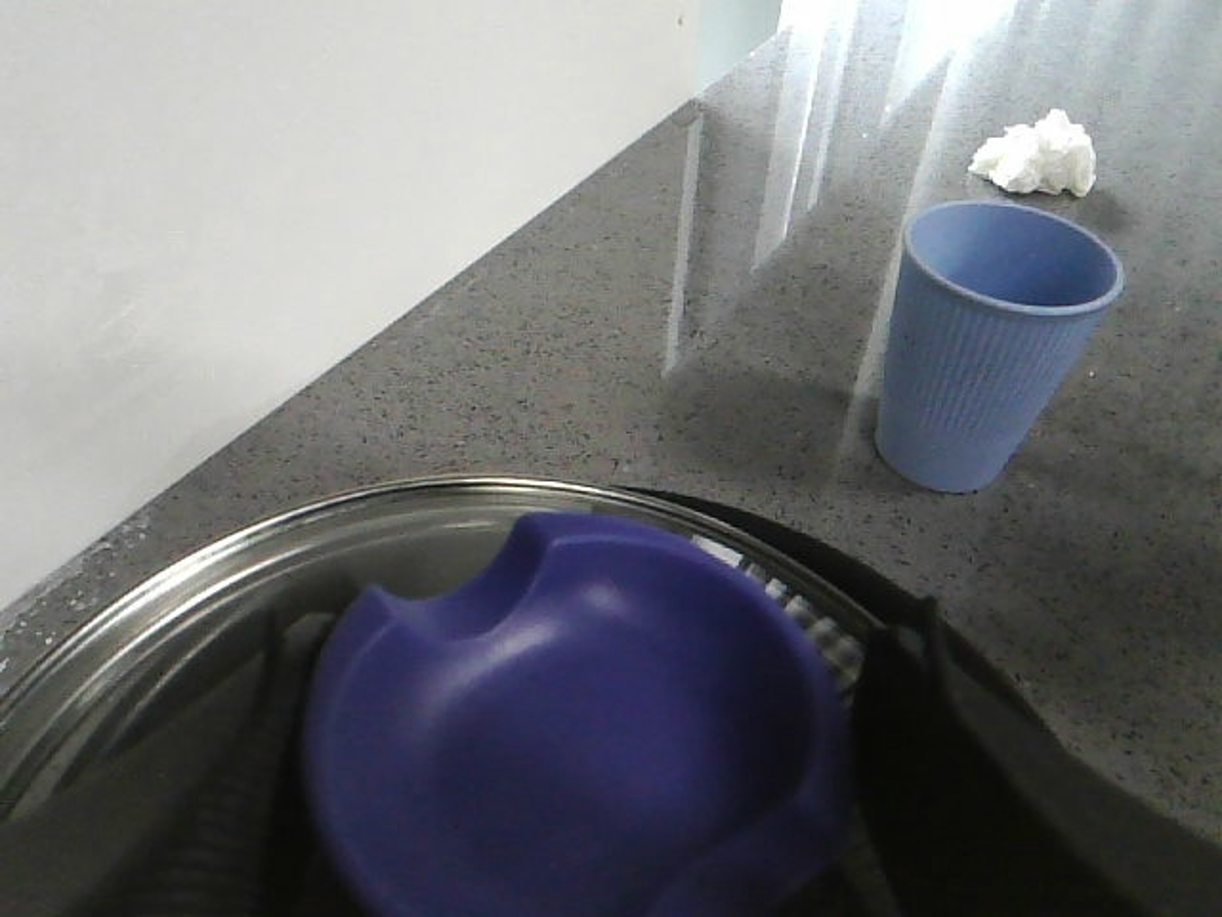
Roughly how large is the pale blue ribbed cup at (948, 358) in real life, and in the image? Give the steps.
True size ~ 12.1 cm
Edges: (883, 458), (1045, 212)
Apparent size = sqrt((1045 - 883)**2 + (458 - 212)**2) = 295 px
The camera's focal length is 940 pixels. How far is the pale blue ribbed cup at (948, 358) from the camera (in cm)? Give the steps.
Depth = focal length * true size / apparent size = 940 * 12.1 / 295 = 38.6 cm
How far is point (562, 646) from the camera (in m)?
0.104
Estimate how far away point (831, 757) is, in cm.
9.7
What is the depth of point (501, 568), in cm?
10.9
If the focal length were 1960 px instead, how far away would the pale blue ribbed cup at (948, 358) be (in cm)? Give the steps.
Depth = focal length * true size / apparent size = 1960 * 12.1 / 295 = 80.4 cm
